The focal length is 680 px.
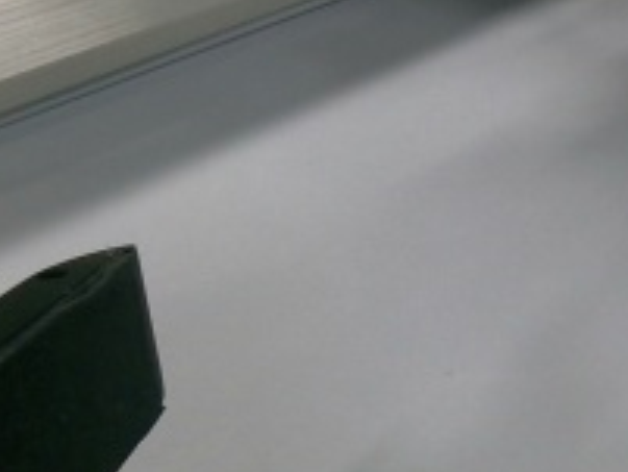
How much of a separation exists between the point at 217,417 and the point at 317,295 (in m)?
0.040

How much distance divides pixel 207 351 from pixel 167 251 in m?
0.034

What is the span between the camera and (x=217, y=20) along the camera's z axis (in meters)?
0.236

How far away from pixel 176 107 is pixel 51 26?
0.140ft

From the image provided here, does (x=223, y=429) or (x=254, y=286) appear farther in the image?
(x=254, y=286)

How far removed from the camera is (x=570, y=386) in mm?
153

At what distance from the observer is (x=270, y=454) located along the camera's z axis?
0.146 meters

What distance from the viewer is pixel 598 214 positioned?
191 millimetres

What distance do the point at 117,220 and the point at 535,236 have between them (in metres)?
0.114

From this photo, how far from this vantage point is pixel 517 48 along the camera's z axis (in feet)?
0.815

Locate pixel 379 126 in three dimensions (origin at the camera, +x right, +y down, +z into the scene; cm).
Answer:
(2.1, -3.5, 21.9)

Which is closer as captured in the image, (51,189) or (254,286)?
(254,286)

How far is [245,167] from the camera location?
206mm

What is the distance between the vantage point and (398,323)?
0.549 feet

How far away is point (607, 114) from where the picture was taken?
223 millimetres

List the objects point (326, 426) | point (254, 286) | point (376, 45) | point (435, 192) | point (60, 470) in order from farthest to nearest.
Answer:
point (376, 45)
point (435, 192)
point (254, 286)
point (326, 426)
point (60, 470)

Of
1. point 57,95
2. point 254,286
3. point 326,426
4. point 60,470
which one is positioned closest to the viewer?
point 60,470

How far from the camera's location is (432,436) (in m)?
0.146

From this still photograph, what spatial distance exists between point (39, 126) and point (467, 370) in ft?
0.474

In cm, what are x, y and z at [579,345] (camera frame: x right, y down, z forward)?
(6.6, 2.7, 16.1)

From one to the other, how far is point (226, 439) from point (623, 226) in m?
0.125

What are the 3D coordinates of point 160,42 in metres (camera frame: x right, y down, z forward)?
(-0.046, -0.060, 0.228)
